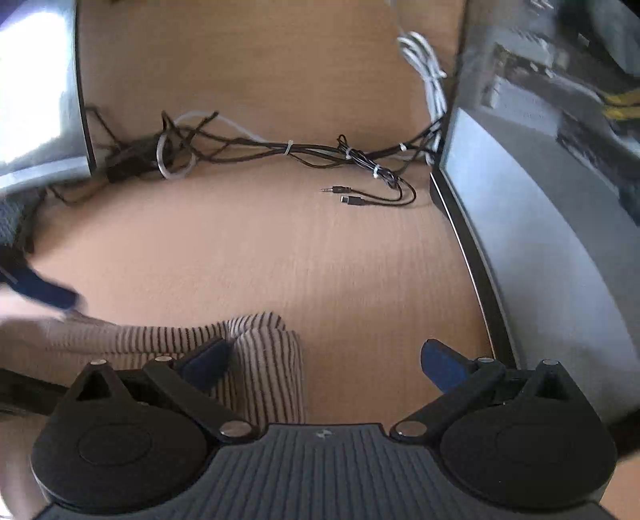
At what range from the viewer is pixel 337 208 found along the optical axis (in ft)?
0.95

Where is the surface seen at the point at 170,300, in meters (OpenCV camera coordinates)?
(-0.120, 0.018, 0.201)

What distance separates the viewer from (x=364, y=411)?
15.7 cm

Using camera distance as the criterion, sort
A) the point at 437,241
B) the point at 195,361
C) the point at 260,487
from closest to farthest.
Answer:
the point at 260,487 < the point at 195,361 < the point at 437,241

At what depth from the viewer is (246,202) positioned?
291 mm

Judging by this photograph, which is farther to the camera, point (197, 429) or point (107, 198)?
point (107, 198)

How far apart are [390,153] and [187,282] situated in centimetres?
29.6

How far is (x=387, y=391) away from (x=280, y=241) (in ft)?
0.50

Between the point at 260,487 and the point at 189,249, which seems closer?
the point at 260,487

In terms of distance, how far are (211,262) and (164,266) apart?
45mm

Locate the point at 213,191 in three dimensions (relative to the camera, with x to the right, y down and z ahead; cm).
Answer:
(-13.0, -9.5, 30.5)

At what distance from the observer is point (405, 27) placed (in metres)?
0.27

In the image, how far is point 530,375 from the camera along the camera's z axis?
7.3 centimetres

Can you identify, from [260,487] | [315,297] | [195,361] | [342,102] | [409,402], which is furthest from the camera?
[342,102]

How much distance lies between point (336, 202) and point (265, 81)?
0.638 ft

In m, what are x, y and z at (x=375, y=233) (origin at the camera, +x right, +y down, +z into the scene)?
(0.042, -0.039, 0.267)

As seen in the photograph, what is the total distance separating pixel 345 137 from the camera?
0.38 m

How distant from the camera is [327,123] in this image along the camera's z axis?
364 mm

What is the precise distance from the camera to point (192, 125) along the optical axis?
32.3 centimetres

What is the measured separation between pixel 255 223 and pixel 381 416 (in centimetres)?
19.8

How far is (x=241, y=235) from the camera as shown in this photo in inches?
10.04

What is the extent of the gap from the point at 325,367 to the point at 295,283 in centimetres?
7.2

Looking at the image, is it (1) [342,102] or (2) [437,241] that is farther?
(1) [342,102]
